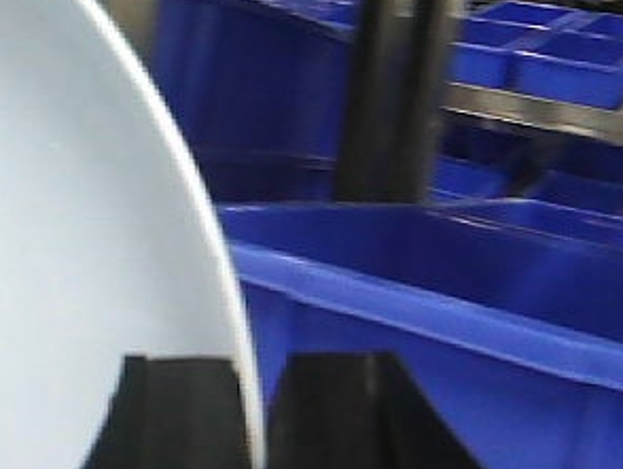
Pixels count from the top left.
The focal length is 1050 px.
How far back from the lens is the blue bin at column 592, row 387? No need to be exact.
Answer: around 42 centimetres
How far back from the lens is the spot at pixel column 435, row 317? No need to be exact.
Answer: around 44 centimetres
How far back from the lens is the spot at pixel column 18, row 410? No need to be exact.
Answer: around 16 centimetres
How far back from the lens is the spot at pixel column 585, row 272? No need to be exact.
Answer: around 99 centimetres
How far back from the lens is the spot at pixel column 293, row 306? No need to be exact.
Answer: around 49 centimetres
